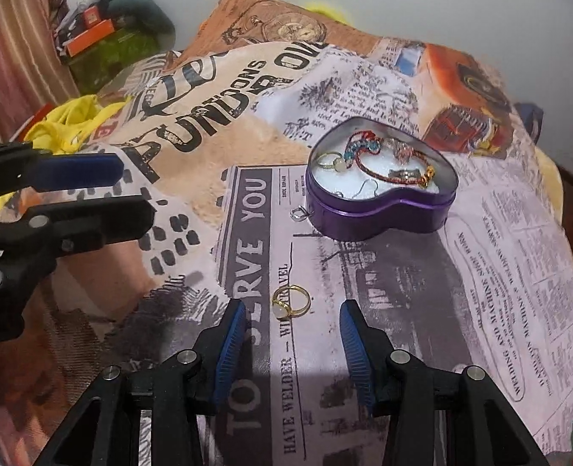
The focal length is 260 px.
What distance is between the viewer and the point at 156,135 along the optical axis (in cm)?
18.3

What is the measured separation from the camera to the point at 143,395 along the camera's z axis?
0.054 meters

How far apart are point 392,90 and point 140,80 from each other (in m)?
0.942

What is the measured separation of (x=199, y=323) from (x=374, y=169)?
0.454 ft

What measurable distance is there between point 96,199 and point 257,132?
0.161 metres

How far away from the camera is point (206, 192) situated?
179mm

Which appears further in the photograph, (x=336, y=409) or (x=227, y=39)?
(x=227, y=39)

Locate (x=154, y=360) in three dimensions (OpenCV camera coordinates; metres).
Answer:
(-0.064, 0.060, 0.104)

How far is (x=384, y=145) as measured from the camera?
17.8 centimetres

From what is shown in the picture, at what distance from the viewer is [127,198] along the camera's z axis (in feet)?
0.285

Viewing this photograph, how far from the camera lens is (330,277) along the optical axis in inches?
5.44

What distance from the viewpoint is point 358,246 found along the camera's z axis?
0.153 meters

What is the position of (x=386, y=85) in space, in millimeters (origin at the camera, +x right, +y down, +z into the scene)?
(109, -163, 241)

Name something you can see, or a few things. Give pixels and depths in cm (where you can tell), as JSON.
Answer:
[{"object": "purple heart-shaped tin", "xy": [383, 204], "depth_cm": 13.9}, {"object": "pale stone", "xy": [290, 300], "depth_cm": 13.0}, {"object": "small silver ring", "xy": [299, 213]}]

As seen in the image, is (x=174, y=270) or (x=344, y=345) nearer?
(x=344, y=345)

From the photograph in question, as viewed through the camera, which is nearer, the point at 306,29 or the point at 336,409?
the point at 336,409

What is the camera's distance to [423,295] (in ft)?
0.411

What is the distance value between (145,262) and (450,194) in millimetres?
182
